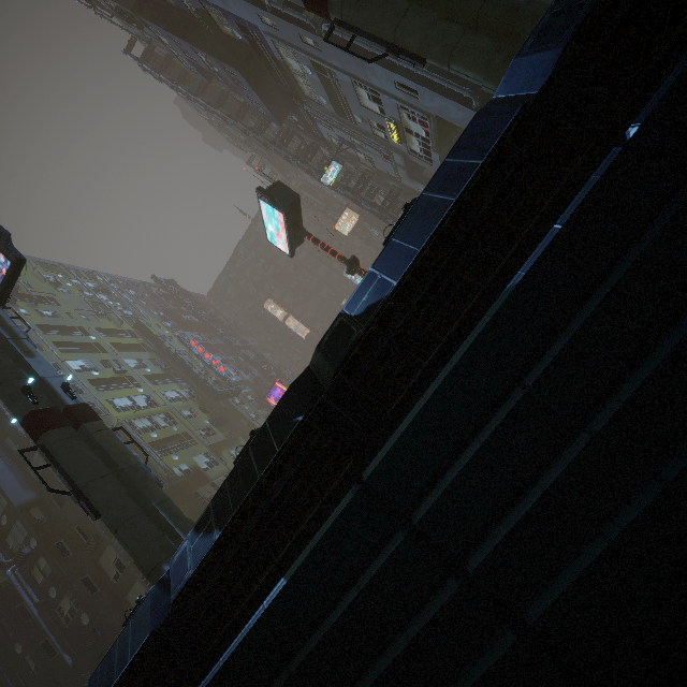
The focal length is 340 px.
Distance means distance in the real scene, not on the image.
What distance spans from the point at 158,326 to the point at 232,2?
37700 millimetres

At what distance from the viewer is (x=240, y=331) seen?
67375 millimetres

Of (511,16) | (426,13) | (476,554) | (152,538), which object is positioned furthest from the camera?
(152,538)

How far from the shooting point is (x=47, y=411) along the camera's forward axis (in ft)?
41.1

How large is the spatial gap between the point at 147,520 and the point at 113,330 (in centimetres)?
3871

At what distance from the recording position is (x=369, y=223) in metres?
45.0

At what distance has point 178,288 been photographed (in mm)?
63875

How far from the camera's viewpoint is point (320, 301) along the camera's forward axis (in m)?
68.0

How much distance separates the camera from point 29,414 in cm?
1212

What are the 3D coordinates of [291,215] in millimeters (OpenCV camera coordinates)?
(-2678, -6599, 17672)

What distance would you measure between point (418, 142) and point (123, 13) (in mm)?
27294

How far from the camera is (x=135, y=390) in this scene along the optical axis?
114 ft

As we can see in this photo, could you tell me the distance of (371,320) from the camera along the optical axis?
232 inches

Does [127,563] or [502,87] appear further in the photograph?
[127,563]

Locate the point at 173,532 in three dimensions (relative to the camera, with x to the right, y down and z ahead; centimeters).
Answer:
(-576, 641, 1162)

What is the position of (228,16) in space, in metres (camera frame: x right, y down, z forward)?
(-6.91, -19.57, 20.56)

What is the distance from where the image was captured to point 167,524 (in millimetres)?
11766

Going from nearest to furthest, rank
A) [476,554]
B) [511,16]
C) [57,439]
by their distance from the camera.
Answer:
[476,554] → [511,16] → [57,439]

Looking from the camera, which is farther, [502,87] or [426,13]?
[426,13]

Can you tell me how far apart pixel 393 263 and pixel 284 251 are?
1470 centimetres

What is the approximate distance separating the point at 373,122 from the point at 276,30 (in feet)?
22.7

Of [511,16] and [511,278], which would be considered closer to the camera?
[511,278]

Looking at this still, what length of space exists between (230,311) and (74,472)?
67497mm
